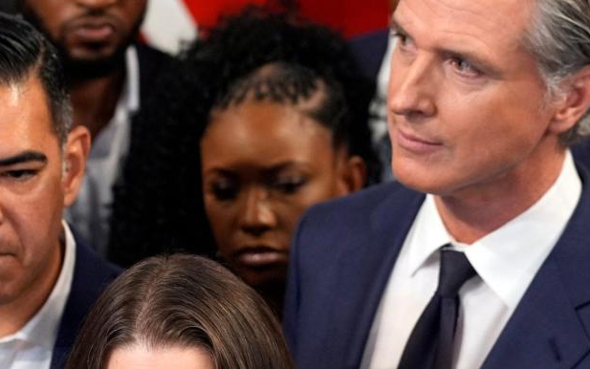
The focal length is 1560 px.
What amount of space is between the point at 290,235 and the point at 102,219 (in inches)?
27.2

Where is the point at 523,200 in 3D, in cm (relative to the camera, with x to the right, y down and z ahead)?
(38, 3, 260)

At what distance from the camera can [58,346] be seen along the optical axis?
2619 millimetres

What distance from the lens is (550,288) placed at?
2533 millimetres

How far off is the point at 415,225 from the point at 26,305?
0.70 meters

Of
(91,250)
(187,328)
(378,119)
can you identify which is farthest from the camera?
(378,119)

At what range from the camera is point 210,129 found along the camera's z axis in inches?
135

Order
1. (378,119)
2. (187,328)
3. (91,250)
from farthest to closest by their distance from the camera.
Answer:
1. (378,119)
2. (91,250)
3. (187,328)

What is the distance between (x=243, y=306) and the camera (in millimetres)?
2330

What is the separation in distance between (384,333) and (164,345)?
556mm

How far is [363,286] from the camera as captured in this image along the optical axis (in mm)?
2756

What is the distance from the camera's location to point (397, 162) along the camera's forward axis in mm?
2482

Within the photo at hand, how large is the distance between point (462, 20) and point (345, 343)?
60 centimetres

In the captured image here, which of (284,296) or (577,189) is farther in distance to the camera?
(284,296)

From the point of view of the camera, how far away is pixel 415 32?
251cm

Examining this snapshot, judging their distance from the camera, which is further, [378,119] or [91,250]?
[378,119]

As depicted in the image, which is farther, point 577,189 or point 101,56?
point 101,56

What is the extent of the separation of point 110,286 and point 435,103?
1.92ft

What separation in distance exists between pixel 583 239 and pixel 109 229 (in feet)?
4.73

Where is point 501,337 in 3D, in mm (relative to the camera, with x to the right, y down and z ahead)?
(331, 246, 2515)

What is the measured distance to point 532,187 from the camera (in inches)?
103

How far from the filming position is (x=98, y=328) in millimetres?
2326

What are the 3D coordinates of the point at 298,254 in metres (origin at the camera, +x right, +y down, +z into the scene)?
(0.01, 0.13, 2.90)
